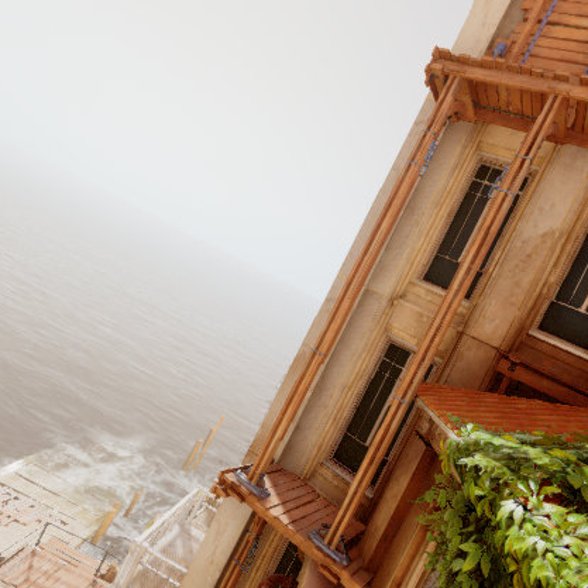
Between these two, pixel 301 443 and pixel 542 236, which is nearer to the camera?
pixel 542 236

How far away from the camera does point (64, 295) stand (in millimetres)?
77723

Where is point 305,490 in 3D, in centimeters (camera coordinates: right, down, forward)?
(25, 350, 796)

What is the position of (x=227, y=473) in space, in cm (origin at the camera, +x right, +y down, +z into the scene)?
(-102, 291, 737)

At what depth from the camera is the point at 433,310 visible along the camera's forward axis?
8.04 meters

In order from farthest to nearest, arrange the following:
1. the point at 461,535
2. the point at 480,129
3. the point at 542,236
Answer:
the point at 480,129 → the point at 542,236 → the point at 461,535

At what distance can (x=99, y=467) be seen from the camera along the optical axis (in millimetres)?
33770

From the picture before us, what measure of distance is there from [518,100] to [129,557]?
11.1 metres

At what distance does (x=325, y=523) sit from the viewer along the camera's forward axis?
276 inches

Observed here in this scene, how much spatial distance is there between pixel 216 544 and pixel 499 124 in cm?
940

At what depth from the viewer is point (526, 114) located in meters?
7.25

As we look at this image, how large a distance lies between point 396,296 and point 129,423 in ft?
136

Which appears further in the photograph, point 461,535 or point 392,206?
point 392,206

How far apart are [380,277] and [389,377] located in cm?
192

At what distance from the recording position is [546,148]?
762cm

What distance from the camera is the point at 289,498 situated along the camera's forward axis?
7395mm

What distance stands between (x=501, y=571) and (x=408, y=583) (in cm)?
234

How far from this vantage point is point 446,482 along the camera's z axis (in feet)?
18.1

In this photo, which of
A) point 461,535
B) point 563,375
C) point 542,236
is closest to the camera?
point 461,535

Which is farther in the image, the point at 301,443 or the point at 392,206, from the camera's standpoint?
the point at 301,443

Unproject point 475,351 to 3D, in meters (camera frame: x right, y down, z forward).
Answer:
(3.11, 0.99, 7.32)

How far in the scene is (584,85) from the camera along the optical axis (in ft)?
19.5

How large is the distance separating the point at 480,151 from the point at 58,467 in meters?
33.3
